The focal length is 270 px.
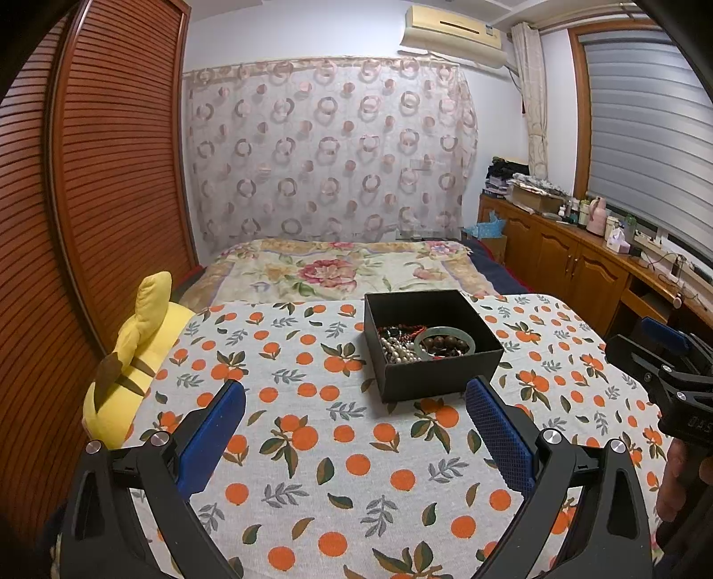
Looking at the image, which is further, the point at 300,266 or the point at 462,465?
the point at 300,266

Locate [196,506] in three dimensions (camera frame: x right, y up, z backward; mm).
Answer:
(-133, -169, -152)

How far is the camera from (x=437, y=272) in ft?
3.992

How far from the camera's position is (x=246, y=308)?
1.365ft

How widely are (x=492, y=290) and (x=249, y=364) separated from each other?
1.028 metres

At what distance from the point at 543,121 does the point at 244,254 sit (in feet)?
7.817

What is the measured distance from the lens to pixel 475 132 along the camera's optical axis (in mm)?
1790

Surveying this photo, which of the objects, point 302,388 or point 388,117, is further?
point 388,117

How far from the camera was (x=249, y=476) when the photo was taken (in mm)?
188

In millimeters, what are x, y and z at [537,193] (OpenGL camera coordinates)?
(1183, 722, -1402)

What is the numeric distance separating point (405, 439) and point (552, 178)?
7.602ft

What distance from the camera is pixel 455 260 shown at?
131.7cm

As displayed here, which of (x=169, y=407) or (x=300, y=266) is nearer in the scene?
(x=169, y=407)

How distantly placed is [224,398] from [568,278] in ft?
5.675

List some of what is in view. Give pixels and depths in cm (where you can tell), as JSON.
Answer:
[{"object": "floral cover", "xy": [348, 267], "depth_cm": 123.8}, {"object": "wooden cabinet", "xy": [579, 263], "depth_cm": 114.0}, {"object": "orange-print tablecloth", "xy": [339, 446], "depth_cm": 22.3}, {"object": "pearl strand", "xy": [395, 350]}, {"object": "black open box", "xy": [439, 377], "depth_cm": 25.4}, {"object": "green bangle", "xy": [446, 332]}]

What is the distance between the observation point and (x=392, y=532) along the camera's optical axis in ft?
0.496

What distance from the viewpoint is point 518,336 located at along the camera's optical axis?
35.7cm

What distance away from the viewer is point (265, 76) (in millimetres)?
1439
